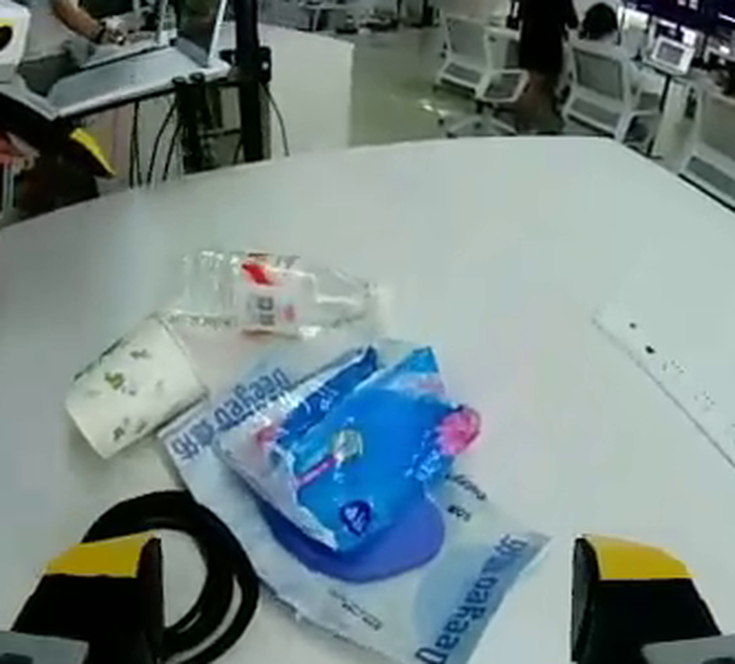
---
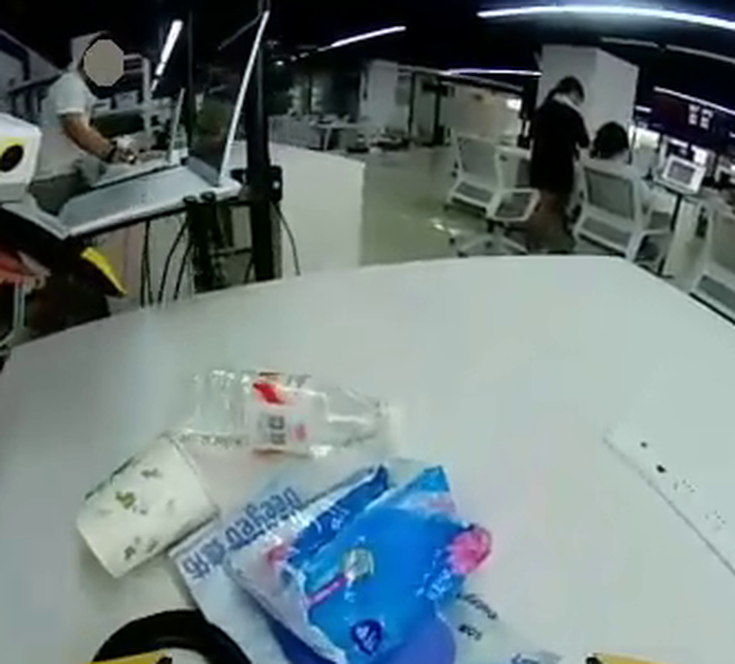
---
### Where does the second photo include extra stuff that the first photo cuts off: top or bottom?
top

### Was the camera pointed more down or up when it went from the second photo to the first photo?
down

